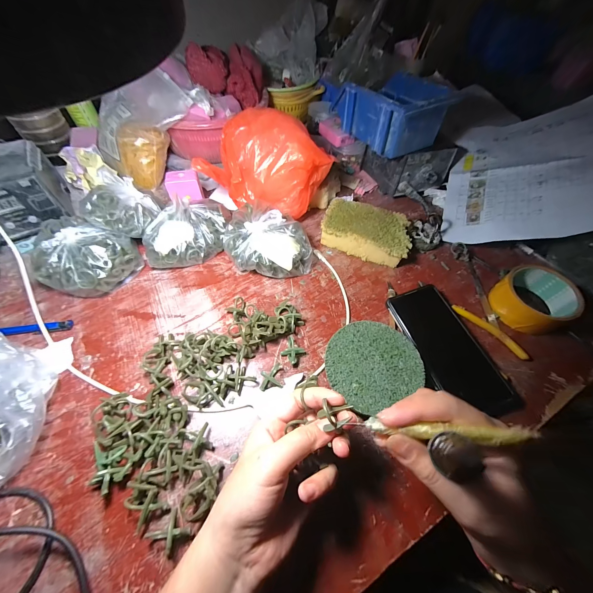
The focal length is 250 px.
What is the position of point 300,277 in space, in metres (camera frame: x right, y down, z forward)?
(0.007, -0.029, 0.388)

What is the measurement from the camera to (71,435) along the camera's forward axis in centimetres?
25.7

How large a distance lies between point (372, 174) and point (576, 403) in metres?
0.739

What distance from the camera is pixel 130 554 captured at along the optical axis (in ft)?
0.696

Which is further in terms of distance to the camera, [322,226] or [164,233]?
[322,226]

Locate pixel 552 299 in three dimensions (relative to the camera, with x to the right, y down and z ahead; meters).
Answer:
(0.368, 0.004, 0.365)

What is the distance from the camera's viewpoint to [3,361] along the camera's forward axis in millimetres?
221

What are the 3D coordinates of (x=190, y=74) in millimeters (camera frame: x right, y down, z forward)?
(-190, -399, 456)

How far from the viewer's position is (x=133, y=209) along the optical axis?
1.156 feet

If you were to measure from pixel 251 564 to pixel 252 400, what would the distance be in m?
0.130

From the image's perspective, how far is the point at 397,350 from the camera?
29.8cm

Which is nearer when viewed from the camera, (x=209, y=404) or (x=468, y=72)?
(x=209, y=404)

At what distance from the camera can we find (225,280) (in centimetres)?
37.8

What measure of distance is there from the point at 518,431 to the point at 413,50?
0.852 metres

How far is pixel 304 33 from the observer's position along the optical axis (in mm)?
587

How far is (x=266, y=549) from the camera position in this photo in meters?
0.172

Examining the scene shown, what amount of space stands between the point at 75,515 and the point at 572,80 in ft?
3.537

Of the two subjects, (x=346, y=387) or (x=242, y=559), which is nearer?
(x=242, y=559)

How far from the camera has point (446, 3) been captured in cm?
136.8

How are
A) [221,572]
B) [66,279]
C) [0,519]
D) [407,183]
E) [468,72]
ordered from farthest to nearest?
1. [468,72]
2. [407,183]
3. [66,279]
4. [0,519]
5. [221,572]

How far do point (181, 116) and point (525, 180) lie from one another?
579mm

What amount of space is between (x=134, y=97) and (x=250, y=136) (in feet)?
0.794

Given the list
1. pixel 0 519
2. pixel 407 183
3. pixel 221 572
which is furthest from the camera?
pixel 407 183
